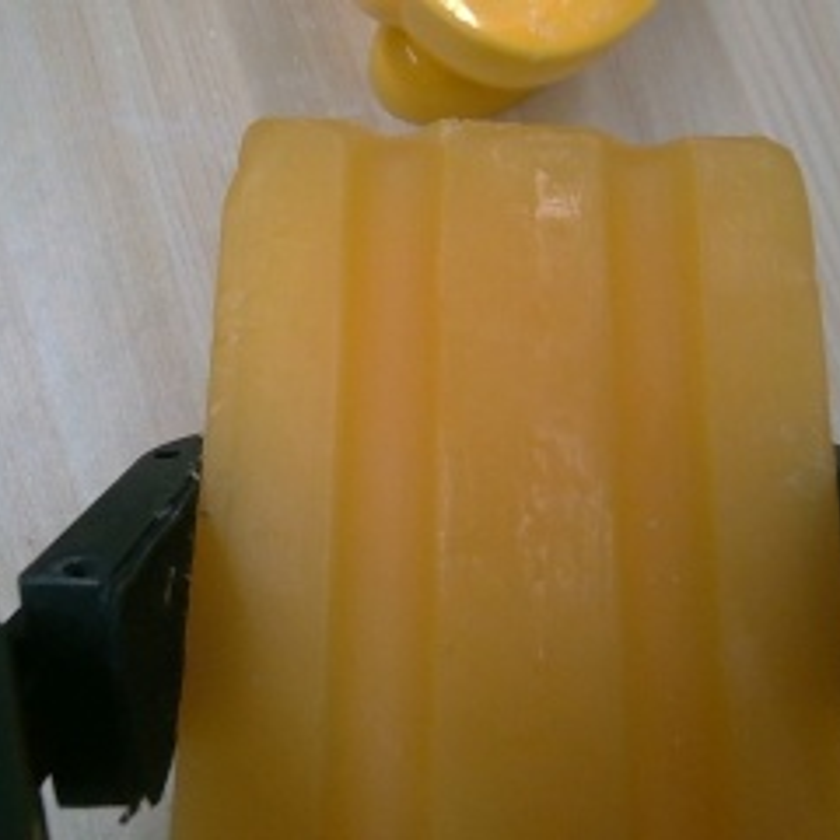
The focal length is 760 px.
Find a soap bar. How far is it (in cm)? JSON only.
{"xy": [519, 652], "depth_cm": 7.4}
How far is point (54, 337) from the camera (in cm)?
16.8
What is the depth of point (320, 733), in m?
0.073
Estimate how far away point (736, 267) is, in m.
0.083
